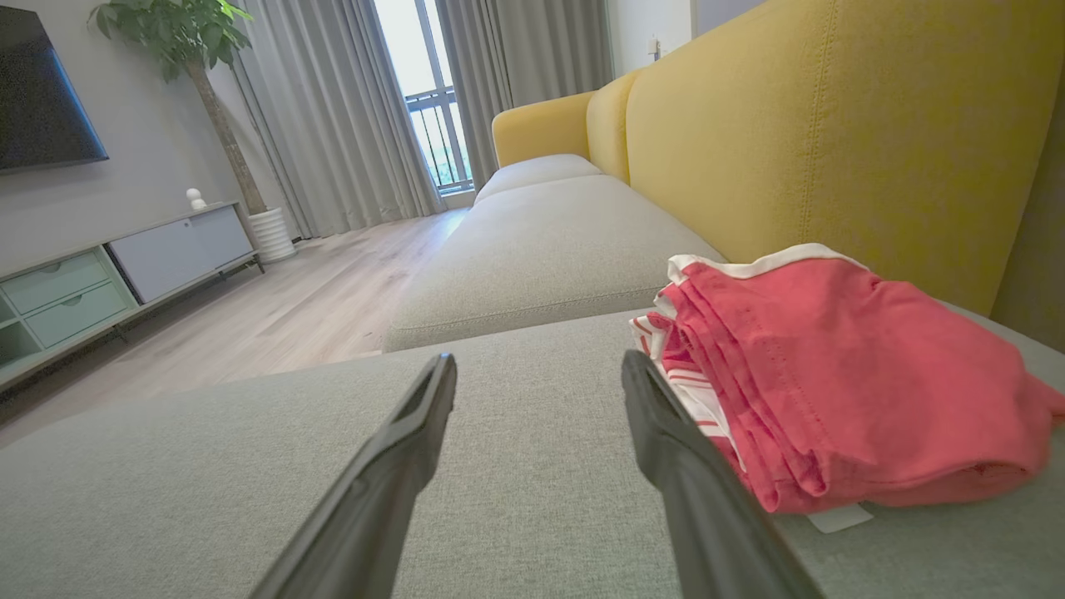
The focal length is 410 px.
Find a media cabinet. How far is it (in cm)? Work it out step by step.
Position in the image: (124, 265)
Edges: (94, 243), (129, 320)
Apparent span = sqrt((129 - 94)^2 + (320 - 243)^2) = 85 px
Physical span: about 36.1 cm
Depth = focal length * physical span / apparent span = 410 * 36.1 / 85 = 174.1 cm
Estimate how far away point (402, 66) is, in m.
3.329
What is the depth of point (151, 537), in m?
0.248
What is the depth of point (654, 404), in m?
0.089
